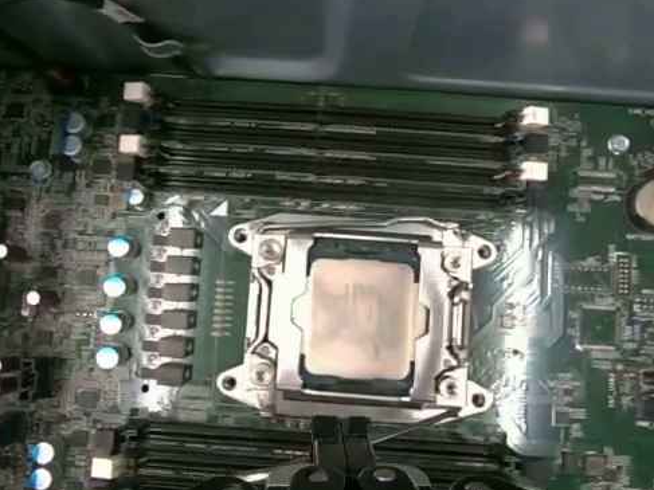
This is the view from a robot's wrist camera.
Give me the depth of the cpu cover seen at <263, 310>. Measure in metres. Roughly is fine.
It's roughly 0.20 m from the lens.
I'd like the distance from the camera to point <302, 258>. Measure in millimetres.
Maybe 199 mm.
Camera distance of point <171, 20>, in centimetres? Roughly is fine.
It's 18 cm away.
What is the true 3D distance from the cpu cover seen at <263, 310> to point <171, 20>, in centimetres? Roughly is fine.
It comes to 11 cm.
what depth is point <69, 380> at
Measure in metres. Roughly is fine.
Depth: 0.20 m.
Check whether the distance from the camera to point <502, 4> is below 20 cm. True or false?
True.
